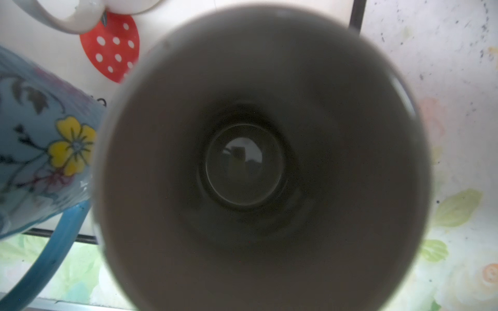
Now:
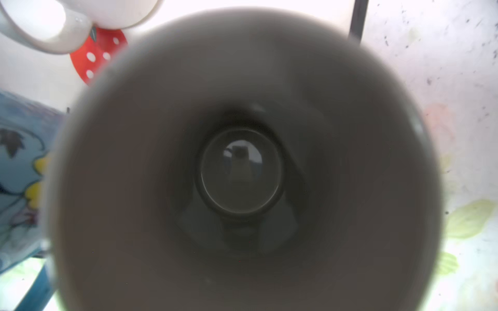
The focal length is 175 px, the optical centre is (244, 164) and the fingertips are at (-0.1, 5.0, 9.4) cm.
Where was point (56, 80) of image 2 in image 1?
[65, 61]
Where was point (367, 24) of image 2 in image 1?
[365, 20]
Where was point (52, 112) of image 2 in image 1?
[68, 83]
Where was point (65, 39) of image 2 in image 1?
[79, 19]
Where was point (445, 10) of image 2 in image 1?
[436, 11]
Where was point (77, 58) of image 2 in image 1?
[86, 40]
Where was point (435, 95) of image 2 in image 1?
[428, 90]
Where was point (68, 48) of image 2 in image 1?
[81, 28]
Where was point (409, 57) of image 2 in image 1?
[403, 53]
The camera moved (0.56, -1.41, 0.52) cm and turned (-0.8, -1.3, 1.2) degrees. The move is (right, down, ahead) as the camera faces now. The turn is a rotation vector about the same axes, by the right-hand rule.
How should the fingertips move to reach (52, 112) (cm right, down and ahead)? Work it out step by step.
In image 1: (68, 83)
Lens distortion: small, but non-square pixels can throw off triangulation
Estimated depth ≈ 8.8 cm
Right of the camera = (x - centre x) · depth / focal length = (52 - 244) · 8.8 / 175 = -9.7 cm
Down from the camera = (y - centre y) · depth / focal length = (112 - 164) · 8.8 / 175 = -2.6 cm
Offset = (right, down, depth) - fingertips = (-9.7, -2.6, 8.8) - (-0.1, 5.0, 9.4) = (-9.6, -7.6, -0.6) cm
Would closing now pinch that exact spot? no
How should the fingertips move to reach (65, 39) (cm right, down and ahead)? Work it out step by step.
In image 1: (79, 19)
Lens distortion: small, but non-square pixels can throw off triangulation
Estimated depth ≈ 11.1 cm
Right of the camera ≈ -11.3 cm
Down from the camera ≈ -7.5 cm
Offset = (right, down, depth) - fingertips = (-11.3, -7.5, 11.1) - (-0.1, 5.0, 9.4) = (-11.2, -12.5, 1.7) cm
Would closing now pinch that exact spot? no
